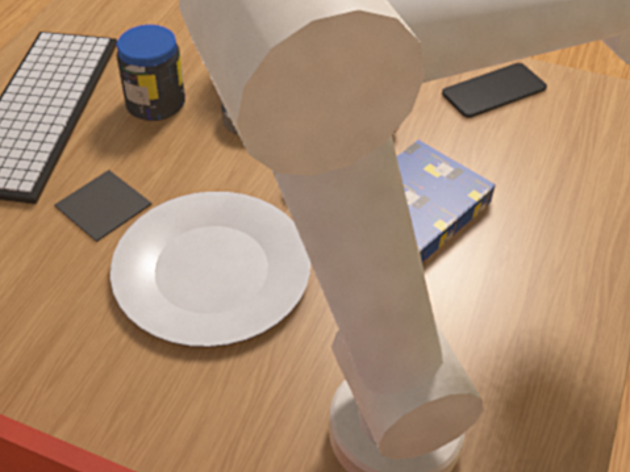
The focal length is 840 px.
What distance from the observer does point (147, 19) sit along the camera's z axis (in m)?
1.37

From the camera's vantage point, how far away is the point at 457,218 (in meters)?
1.04

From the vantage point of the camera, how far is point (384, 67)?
0.43 m

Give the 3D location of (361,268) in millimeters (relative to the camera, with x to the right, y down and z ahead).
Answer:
(31, 23, 583)

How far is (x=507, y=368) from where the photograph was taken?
937mm

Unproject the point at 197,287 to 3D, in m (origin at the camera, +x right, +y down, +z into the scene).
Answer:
(-0.139, 0.061, 0.997)

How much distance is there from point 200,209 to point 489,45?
57.4 cm

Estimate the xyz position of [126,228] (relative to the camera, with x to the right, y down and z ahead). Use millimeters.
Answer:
(-240, -10, 1064)

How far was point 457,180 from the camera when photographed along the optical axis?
108.5 centimetres

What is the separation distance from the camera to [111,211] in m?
1.08

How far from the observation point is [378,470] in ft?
2.67

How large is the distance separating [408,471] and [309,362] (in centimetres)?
17.6

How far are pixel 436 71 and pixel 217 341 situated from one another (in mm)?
490

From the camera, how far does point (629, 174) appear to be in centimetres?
114.4

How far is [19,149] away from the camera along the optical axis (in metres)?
1.14
